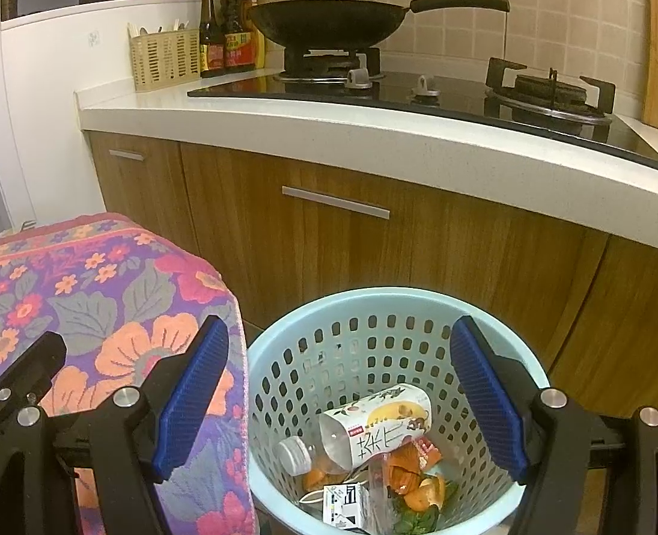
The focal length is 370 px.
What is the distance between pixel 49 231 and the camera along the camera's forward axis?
40.4cm

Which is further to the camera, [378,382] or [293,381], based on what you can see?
[378,382]

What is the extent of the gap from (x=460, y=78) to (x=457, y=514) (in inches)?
34.22

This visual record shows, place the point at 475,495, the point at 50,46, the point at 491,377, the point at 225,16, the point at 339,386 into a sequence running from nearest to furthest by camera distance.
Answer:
the point at 491,377 < the point at 475,495 < the point at 339,386 < the point at 50,46 < the point at 225,16

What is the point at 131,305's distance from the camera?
0.288 metres

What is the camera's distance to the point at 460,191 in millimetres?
325

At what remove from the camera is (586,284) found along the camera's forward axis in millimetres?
311

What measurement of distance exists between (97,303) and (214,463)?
0.618 ft

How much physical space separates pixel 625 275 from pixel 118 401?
400mm

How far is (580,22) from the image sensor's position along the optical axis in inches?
21.01

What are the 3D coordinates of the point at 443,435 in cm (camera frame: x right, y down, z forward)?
(14.6, 22.3, 43.3)

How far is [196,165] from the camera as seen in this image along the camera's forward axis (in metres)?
0.536

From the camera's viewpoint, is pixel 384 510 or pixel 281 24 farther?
pixel 281 24

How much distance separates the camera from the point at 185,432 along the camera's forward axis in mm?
81

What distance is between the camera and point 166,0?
726 millimetres

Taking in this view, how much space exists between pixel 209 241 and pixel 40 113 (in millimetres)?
520

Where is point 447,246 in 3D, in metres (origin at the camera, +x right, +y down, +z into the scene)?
(0.127, -0.022, 0.381)

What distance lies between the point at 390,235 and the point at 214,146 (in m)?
0.282

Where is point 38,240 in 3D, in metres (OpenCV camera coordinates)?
(-0.391, -0.025, 0.385)

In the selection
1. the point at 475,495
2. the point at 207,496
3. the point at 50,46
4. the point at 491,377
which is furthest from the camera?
the point at 50,46

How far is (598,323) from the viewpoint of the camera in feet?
1.056

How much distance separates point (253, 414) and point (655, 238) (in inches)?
15.50
